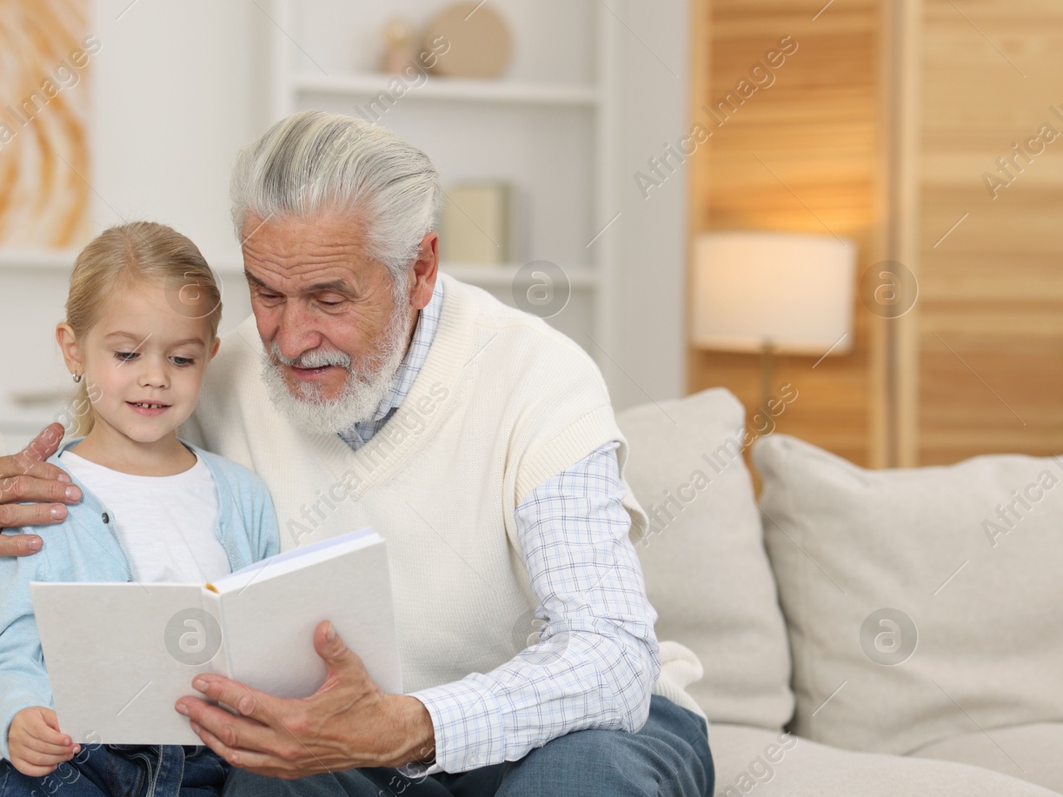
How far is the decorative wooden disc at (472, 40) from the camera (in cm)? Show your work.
Opposite edges: (421, 40), (512, 40)
Real span ≈ 13.0 cm
Span in pixels = 512 − 421 = 91 px
Focal length ≈ 3900 px
Distance from the camera = focal length × real span ÷ span in pixels = 3900 × 13.0 ÷ 91 = 557.1 cm
